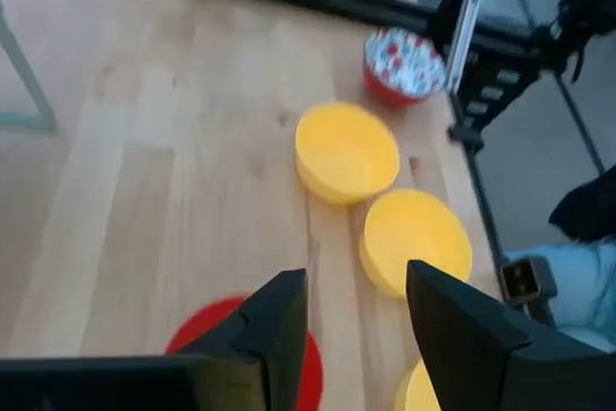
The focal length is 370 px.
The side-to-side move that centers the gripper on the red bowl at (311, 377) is 0.7 inches left.
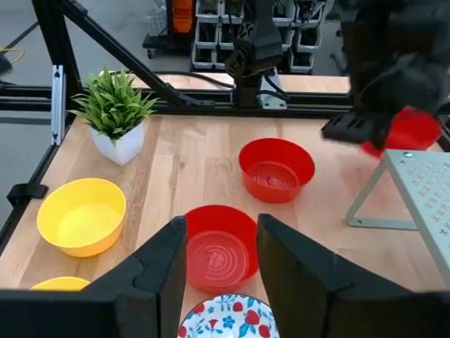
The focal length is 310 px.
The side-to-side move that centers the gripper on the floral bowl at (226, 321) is 1.2 inches right.
